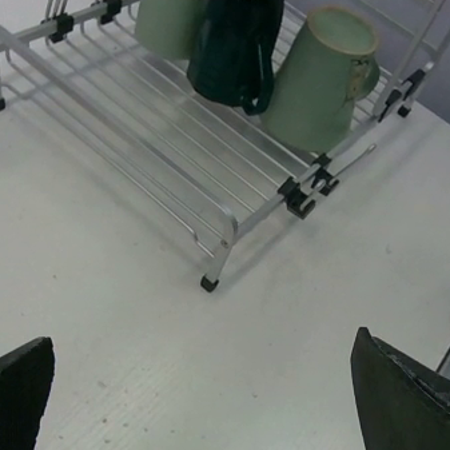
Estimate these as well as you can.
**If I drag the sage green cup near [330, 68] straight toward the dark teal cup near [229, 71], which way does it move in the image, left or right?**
left

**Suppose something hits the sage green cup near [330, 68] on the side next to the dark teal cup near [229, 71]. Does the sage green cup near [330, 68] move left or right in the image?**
right

